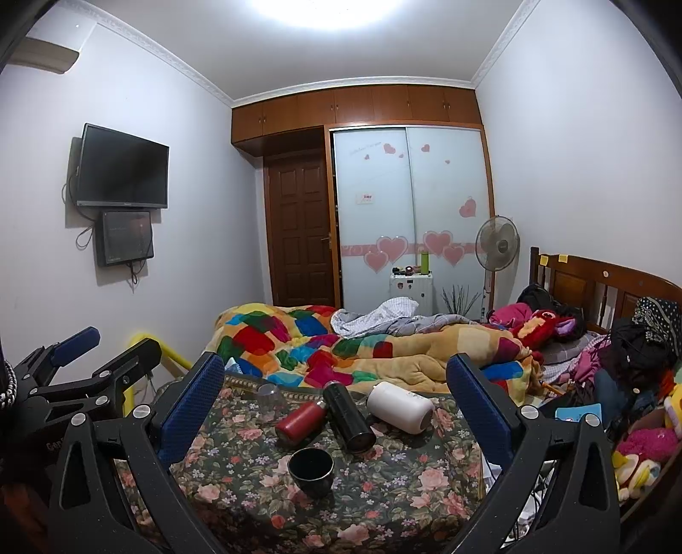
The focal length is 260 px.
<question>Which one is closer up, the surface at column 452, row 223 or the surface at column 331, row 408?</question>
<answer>surface at column 331, row 408</answer>
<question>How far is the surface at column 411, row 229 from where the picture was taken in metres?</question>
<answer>2.27</answer>
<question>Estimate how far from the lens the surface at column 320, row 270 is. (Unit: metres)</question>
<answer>3.08</answer>
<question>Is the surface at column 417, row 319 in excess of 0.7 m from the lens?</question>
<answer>yes</answer>
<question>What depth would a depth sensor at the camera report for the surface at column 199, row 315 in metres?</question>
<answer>1.91</answer>
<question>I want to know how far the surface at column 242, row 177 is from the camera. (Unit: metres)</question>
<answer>2.66</answer>
